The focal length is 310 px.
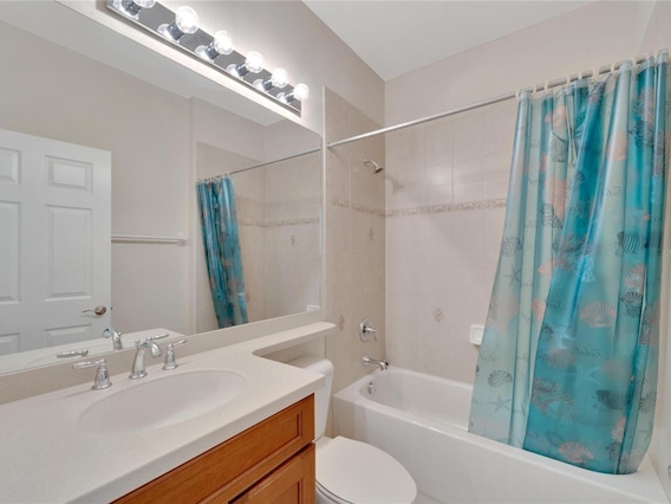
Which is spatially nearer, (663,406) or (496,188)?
(663,406)

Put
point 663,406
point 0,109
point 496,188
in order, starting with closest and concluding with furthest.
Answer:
point 0,109 < point 663,406 < point 496,188

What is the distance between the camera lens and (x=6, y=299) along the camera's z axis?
0.77 metres

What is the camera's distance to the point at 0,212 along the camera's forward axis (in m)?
0.75

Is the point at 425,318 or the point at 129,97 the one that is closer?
the point at 129,97

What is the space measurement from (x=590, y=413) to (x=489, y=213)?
116 centimetres

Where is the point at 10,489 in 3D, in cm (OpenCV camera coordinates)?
(-51, 37, 48)

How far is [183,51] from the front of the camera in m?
1.17

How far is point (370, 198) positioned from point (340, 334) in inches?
38.3

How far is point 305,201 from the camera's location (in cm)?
172

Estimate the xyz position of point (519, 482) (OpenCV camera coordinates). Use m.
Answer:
(0.73, 0.92, 1.26)

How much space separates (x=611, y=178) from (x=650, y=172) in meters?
0.11

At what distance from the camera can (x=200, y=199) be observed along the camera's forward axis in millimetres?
1215

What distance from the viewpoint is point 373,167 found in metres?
2.22

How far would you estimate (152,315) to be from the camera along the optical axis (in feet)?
3.53

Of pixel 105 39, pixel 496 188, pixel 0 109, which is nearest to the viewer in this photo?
pixel 0 109

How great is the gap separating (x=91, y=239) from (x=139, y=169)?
11.3 inches

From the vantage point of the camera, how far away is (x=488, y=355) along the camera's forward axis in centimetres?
149

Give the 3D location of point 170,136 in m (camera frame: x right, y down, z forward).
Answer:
(-0.62, -0.43, 1.14)

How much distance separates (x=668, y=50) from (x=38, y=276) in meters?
2.15

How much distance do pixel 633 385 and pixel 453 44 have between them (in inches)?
81.1

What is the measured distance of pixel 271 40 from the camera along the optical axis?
153cm
